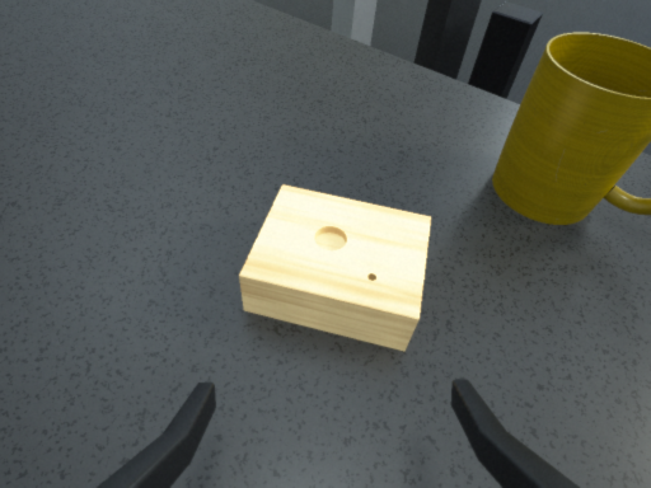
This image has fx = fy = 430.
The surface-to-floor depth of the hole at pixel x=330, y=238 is 0.5 cm.
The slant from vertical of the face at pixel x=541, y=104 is 1 deg.
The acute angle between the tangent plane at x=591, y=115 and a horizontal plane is 90 deg.
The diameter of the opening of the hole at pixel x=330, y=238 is 1.6 cm.
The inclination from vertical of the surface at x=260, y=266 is 90 deg.
